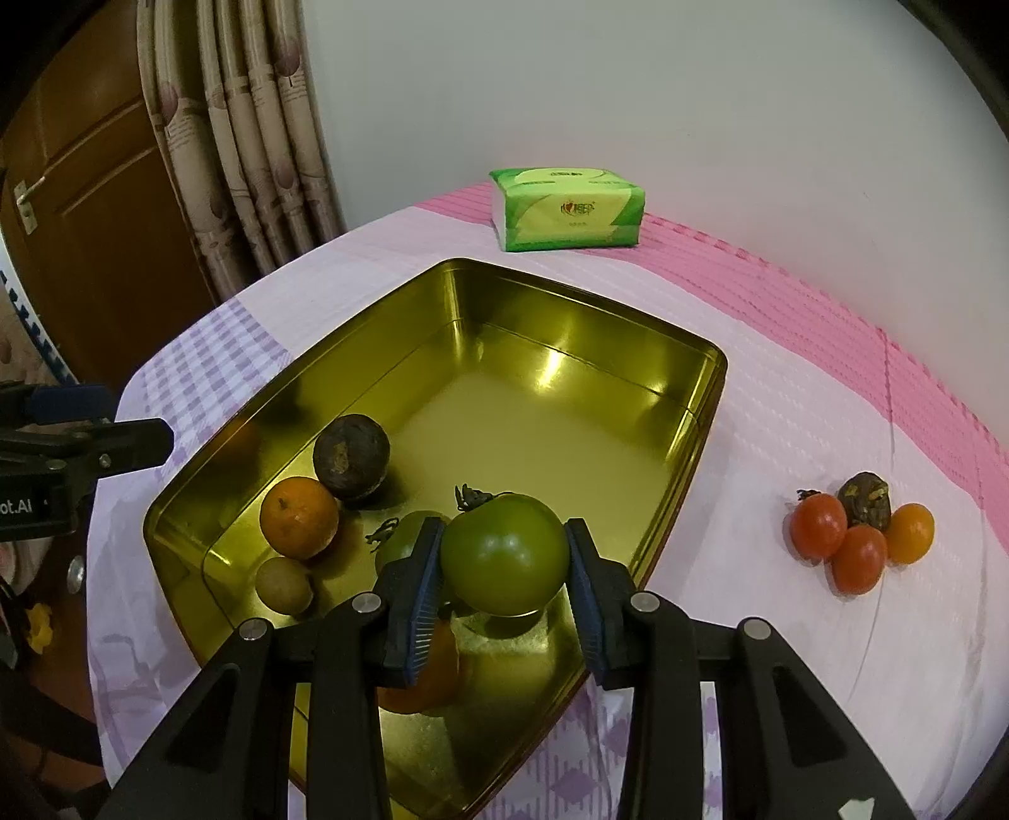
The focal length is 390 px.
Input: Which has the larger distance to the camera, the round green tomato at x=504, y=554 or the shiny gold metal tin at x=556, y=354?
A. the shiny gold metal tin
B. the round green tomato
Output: A
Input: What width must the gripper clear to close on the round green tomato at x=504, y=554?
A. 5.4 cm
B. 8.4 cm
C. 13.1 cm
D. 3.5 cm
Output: D
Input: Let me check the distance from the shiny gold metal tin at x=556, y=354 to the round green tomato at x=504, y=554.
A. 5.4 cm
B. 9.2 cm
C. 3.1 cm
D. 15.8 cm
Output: D
